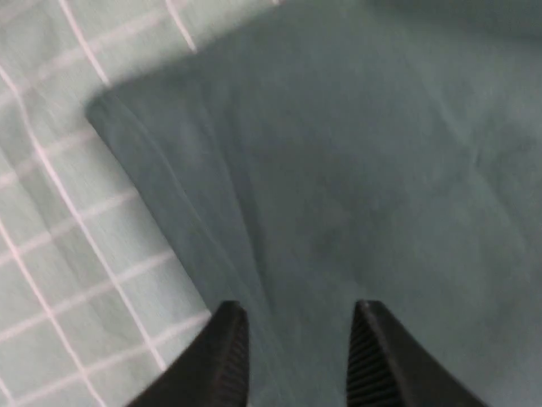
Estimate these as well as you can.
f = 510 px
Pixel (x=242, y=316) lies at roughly 106 mm from the camera.
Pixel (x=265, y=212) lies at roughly 251 mm from the camera.
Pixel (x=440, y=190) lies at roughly 240 mm from the camera.
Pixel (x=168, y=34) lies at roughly 249 mm from the camera.
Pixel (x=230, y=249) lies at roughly 255 mm from the camera.
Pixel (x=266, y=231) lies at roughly 252 mm from the camera.
